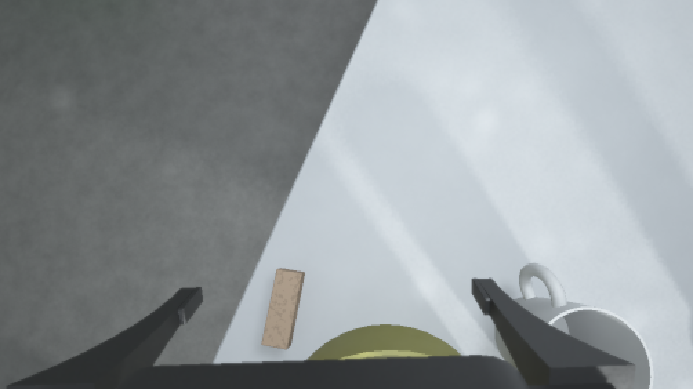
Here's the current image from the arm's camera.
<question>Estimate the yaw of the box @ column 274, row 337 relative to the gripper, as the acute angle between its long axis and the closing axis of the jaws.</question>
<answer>About 78°.</answer>
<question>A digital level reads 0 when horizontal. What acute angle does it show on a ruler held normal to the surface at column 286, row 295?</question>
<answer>About 90°.</answer>
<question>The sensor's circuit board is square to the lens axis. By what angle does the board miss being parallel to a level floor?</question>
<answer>About 8°.</answer>
